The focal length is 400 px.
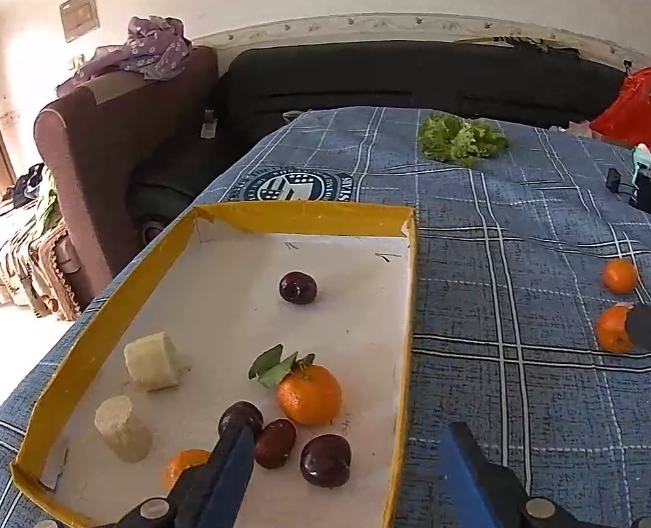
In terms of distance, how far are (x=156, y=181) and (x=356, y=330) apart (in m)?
1.221

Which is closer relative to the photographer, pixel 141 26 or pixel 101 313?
pixel 101 313

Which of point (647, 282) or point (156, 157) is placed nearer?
point (647, 282)

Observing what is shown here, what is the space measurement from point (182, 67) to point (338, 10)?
2.358 feet

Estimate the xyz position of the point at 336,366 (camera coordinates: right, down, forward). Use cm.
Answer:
(0.7, 6.8, 26.2)

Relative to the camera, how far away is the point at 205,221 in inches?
15.95

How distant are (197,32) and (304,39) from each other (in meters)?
0.573

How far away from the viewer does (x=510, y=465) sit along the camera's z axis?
7.40 inches

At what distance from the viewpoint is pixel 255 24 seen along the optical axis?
164.3 cm

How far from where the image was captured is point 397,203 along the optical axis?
1.437 feet

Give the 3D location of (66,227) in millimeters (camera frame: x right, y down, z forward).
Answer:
(-967, -173, 1268)

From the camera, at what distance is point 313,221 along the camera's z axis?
38.7 cm

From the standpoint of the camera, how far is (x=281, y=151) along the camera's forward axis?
0.600 meters

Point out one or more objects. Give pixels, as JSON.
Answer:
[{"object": "yellow-rimmed tray", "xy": [408, 305]}]

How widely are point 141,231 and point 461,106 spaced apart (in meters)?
1.305

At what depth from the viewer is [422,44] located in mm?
1414

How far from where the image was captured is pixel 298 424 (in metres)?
0.222

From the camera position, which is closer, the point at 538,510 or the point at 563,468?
the point at 538,510
